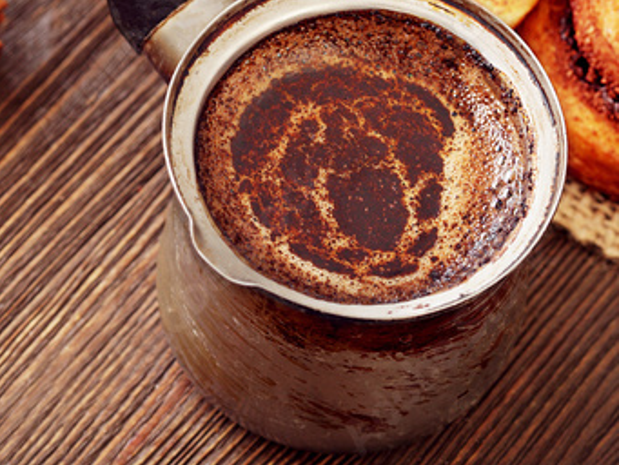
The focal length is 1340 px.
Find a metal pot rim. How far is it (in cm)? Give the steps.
Position in the image: (338, 0)
Edge pixels: (171, 84), (563, 146)
Apparent size = √((563 − 171)² + (146 − 84)²) = 397 px
True size ≈ 7.1 cm
Distance from the camera = focal length × true size ÷ apparent size = 1340 × 7.1 ÷ 397 = 24.0 cm
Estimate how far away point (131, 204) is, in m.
0.31
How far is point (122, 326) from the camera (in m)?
0.30
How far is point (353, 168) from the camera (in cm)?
24.3
